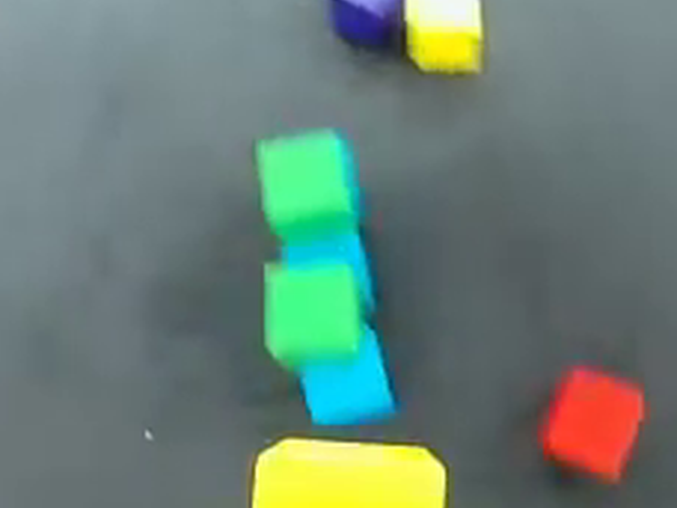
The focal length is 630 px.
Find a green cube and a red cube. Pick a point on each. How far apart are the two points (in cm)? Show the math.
Green cube: at (316, 310), depth ≈ 21.2 cm
Red cube: at (592, 423), depth ≈ 21.6 cm
Gap in the image plane ≈ 11.0 cm
Depth gap = 21.6 - 21.2 = 0.4 cm
Total distance = sqrt(gap in the image plane^2 + depth gap^2) = sqrt(11.0^2 + 0.4^2) = 11.0 cm
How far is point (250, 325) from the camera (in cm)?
27.6
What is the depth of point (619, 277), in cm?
26.0
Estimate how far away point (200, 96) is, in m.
0.32
